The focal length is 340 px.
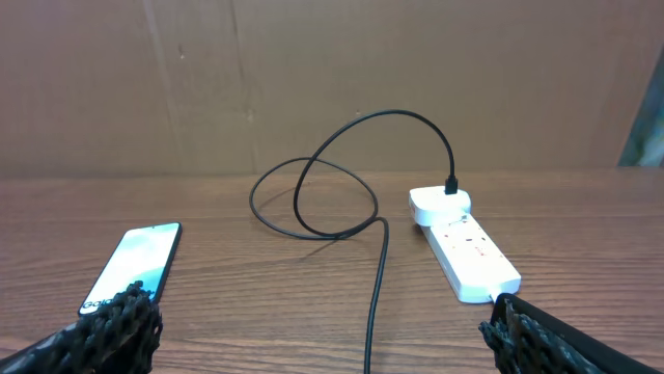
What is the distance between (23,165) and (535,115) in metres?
0.99

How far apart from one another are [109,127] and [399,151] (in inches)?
21.56

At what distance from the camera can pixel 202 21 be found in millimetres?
540

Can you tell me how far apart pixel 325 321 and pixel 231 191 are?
332 millimetres

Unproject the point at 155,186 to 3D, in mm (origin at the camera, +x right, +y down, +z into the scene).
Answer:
(-322, 2, 621)

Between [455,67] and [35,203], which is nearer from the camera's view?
[455,67]

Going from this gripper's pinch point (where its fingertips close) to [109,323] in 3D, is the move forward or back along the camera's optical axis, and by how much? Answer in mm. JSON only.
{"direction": "back", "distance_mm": 21}

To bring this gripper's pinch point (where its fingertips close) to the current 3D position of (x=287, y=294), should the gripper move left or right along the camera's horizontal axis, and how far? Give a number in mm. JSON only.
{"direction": "left", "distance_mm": 43}

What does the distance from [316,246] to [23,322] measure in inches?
12.28

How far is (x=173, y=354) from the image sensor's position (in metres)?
0.29

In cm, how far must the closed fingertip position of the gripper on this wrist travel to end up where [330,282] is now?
28.2

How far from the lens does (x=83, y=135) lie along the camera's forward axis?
64.5 cm

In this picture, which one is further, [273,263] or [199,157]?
[199,157]

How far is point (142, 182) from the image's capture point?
63.9cm

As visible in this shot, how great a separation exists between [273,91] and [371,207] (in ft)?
0.86

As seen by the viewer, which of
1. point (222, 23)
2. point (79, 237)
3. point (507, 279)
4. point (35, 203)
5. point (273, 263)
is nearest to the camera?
point (507, 279)

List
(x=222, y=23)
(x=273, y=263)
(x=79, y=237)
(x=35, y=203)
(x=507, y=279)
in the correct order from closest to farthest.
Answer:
(x=507, y=279) → (x=273, y=263) → (x=79, y=237) → (x=222, y=23) → (x=35, y=203)

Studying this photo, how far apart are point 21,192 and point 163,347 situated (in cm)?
54.8

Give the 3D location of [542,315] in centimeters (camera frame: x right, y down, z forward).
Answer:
(4.9, 3.0, 7.7)

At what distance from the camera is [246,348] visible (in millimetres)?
297

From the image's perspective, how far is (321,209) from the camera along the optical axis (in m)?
0.51

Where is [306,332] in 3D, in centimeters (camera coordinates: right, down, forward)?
(-2.1, 13.5, 30.9)

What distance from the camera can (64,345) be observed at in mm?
64

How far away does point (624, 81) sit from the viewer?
1.765 feet

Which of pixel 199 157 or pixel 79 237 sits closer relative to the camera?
pixel 79 237

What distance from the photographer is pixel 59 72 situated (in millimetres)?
594

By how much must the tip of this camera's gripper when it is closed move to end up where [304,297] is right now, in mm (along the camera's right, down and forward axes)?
(-25, 81, 254)
